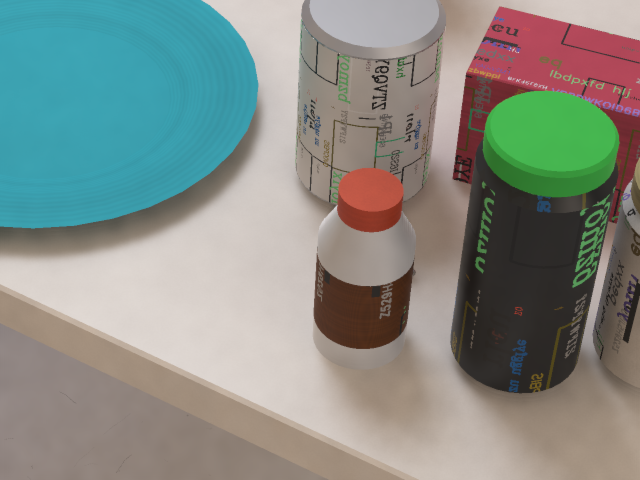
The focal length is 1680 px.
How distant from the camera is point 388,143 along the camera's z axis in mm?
869

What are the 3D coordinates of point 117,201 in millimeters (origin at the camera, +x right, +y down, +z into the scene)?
(-106, -20, 884)

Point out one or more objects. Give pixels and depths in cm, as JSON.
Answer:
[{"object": "can", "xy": [367, 90], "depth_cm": 84.4}]

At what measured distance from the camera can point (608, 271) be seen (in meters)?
0.802

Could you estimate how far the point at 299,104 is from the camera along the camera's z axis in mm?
887

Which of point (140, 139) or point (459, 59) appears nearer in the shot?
point (140, 139)

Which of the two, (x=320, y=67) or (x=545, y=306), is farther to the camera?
(x=320, y=67)

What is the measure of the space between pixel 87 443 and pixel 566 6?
0.910 meters

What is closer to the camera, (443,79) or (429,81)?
(429,81)

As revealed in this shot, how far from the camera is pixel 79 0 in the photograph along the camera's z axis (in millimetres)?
1016

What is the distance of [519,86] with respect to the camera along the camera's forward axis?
869mm

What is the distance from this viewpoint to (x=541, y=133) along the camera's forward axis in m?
0.734

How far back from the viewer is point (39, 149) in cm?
92.5

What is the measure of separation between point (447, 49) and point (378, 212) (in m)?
0.275

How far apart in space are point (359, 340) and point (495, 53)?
0.182 m

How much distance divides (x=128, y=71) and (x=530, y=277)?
1.067ft

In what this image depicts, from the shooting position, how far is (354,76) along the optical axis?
2.752ft

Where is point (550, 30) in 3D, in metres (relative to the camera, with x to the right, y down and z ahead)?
(0.124, -0.113, 0.904)
